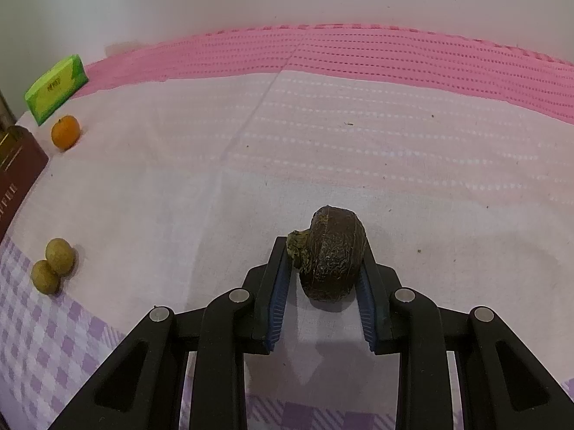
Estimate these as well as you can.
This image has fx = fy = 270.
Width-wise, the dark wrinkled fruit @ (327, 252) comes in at 29 millimetres.
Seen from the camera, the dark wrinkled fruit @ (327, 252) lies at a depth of 95 millimetres.
